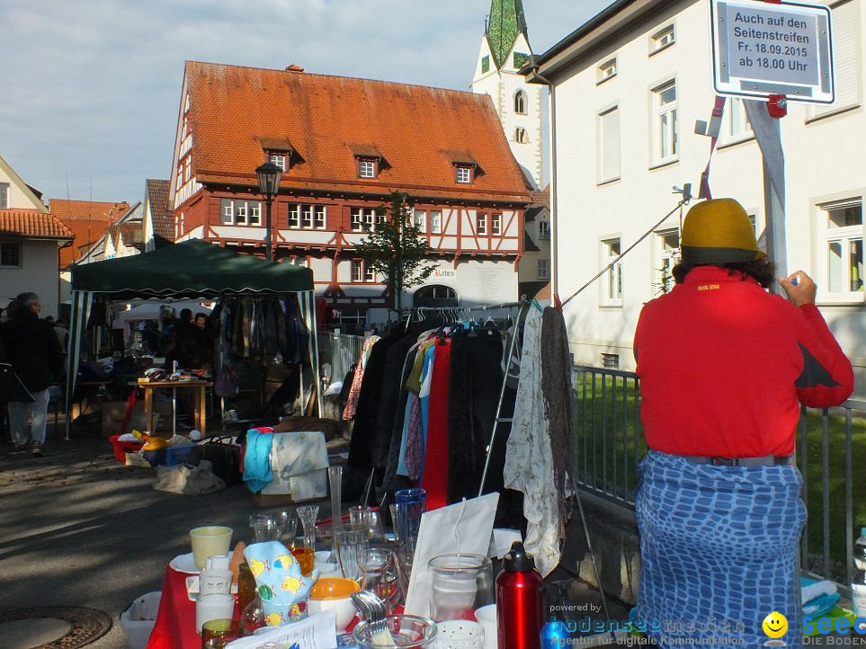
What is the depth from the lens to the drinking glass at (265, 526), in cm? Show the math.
Opposite edges: (249, 528), (277, 528)
True size across the view: about 10.7 cm
Size in the image = 277 - 249 = 28 px
Focal length: about 810 px
Depth = focal length * true size / size in the image = 810 * 10.7 / 28 = 309.5 cm
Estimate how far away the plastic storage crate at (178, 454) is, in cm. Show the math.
Opposite edges: (163, 451), (195, 447)
True size across the view: about 34.8 cm
Size in the image = sqrt((195 - 163)^2 + (451 - 447)^2) = 32 px
Depth = focal length * true size / size in the image = 810 * 34.8 / 32 = 880.9 cm
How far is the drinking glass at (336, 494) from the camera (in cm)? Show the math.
Opposite edges: (335, 465), (335, 532)
True size across the view: about 30.3 cm
Size in the image = 532 - 465 = 67 px
Depth = focal length * true size / size in the image = 810 * 30.3 / 67 = 366.3 cm
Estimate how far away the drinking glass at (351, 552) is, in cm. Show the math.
Opposite edges: (350, 523), (354, 580)
True size across the view: about 20.7 cm
Size in the image = sqrt((354 - 350)^2 + (580 - 523)^2) = 57 px
Depth = focal length * true size / size in the image = 810 * 20.7 / 57 = 294.2 cm
